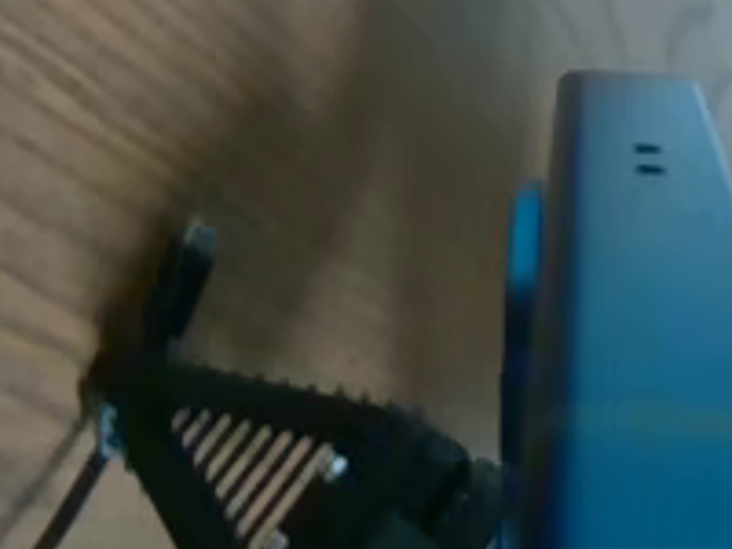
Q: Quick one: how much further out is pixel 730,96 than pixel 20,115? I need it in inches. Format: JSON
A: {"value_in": 15.5}
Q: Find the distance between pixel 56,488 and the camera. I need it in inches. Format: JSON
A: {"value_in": 11.9}
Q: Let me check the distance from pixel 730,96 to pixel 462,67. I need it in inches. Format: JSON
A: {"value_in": 12.1}
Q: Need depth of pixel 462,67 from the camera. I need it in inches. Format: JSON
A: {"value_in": 15.7}
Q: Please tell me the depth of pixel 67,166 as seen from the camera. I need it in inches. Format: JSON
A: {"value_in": 10.7}
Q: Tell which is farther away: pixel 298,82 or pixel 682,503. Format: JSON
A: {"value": "pixel 298,82"}
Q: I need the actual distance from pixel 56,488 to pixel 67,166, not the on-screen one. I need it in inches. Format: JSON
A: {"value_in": 3.2}
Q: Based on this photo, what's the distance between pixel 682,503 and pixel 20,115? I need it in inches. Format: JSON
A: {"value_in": 8.1}
